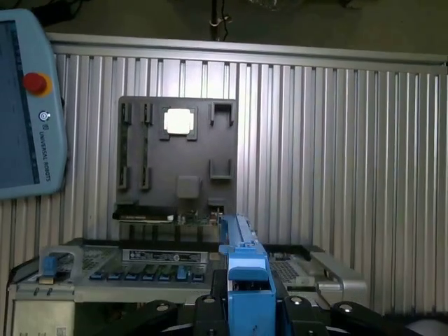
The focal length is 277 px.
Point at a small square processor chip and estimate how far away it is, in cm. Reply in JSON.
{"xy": [179, 120], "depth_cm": 46.1}
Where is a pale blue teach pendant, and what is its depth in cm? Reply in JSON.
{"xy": [20, 106], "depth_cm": 43.2}
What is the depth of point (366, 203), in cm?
49.9
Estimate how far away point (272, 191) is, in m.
0.49
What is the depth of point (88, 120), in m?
0.47
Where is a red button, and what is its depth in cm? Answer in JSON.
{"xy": [37, 82], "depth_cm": 41.3}
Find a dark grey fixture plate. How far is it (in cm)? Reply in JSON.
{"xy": [177, 161], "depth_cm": 47.2}
